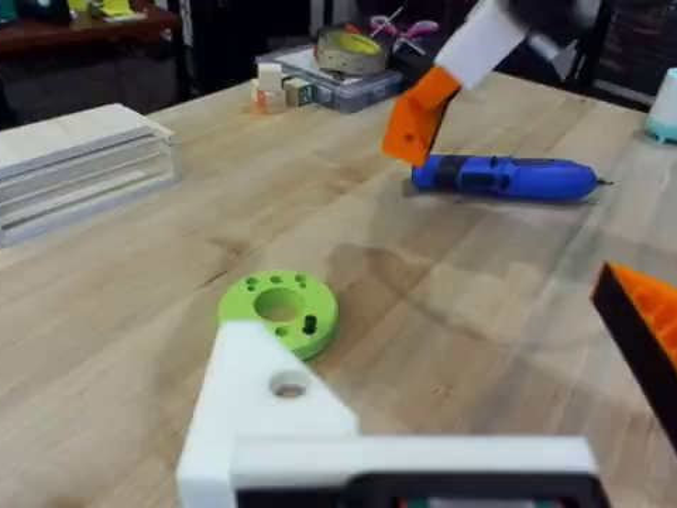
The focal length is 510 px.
Looking through the camera, pixel 148,432 is about 31.7 cm away.
Pixel 611,96 lies at roughly 161.7 cm from the camera.
Relative to the camera, pixel 608,258 sits at a depth of 49.2 cm.
For pixel 274,412 versus pixel 490,184, the deeper object is pixel 490,184.
Of the two, pixel 295,456 and pixel 116,457, the farther is pixel 116,457.
Measured point to point, pixel 608,258 and pixel 490,184 are 14.1 cm apart.
